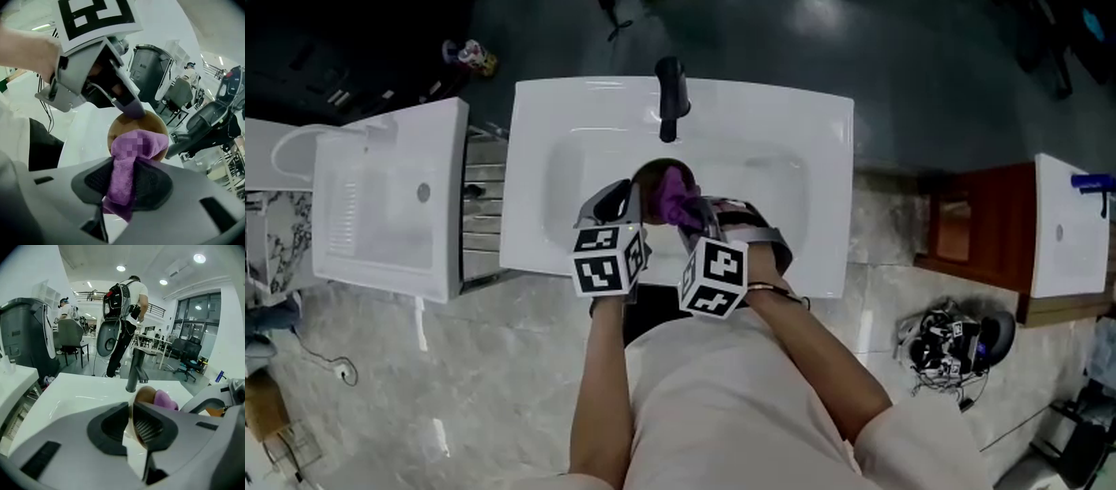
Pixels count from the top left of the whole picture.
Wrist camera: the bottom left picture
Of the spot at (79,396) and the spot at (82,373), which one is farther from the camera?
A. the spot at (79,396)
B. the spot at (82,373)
B.
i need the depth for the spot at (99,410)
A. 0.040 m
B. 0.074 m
B.
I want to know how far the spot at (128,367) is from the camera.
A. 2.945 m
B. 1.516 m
B.
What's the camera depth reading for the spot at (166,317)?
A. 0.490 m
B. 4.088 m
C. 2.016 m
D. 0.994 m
B.
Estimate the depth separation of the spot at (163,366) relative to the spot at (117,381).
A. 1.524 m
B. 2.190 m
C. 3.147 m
A.
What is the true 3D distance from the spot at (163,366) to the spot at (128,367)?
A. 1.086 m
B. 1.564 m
A.
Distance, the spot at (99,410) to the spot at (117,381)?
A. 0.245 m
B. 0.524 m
A.
